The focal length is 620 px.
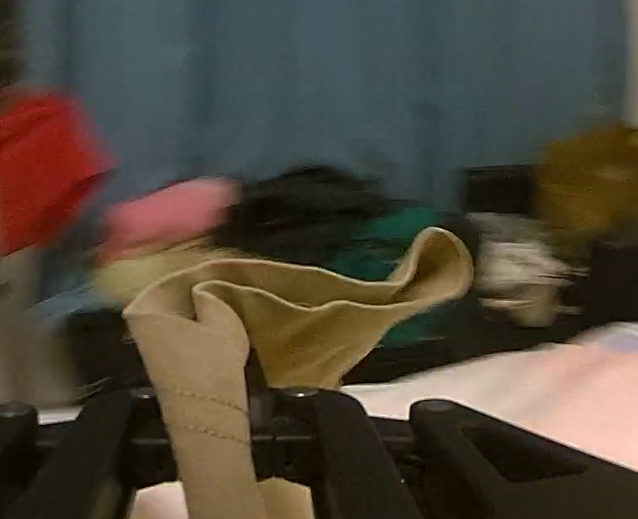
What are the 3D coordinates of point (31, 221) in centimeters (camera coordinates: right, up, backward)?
(-50.1, 6.3, -100.7)

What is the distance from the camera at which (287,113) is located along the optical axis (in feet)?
4.520

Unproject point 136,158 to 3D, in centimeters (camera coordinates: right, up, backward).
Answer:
(-39.0, 21.7, -128.9)

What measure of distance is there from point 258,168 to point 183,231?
27.8 centimetres

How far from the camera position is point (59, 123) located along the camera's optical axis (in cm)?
96.5

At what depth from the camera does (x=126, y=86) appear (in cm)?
124.2

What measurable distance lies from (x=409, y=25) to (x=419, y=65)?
0.325 feet

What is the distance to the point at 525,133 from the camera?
157.3 centimetres

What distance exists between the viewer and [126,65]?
1232 mm

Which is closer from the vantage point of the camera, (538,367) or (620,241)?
(538,367)

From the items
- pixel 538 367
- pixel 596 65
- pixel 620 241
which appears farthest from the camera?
pixel 596 65

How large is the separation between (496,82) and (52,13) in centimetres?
107.9

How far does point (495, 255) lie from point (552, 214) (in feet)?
0.908

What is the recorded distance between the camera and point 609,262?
36.86 inches

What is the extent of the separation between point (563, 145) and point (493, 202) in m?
0.259

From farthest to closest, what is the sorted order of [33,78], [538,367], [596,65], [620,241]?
[596,65] → [33,78] → [620,241] → [538,367]

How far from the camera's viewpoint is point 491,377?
509 mm

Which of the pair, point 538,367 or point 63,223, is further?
point 63,223

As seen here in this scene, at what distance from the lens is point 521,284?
115.0cm

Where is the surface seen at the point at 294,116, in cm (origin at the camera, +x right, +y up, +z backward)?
(-5.2, 32.3, -138.5)

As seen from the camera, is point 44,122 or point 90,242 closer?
point 44,122

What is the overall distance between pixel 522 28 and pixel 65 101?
1141 millimetres

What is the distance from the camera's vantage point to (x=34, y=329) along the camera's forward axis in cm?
113.4
